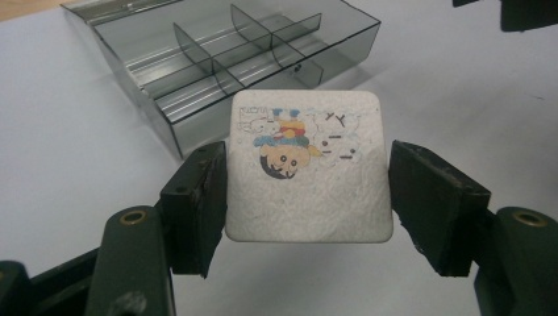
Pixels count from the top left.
How far from the camera would you say the spot at pixel <158, 52> is? No need to be exact. Estimated at 10 inches.
How far from the camera would you say the spot at pixel <358, 20> is? No need to be exact. Estimated at 9 inches.
How far from the camera would you say the tile at pixel <307, 163> is? No need to be exact. Estimated at 4 inches.
How far from the camera would you say the spot at pixel <265, 133> is? No need to be exact. Estimated at 4 inches.
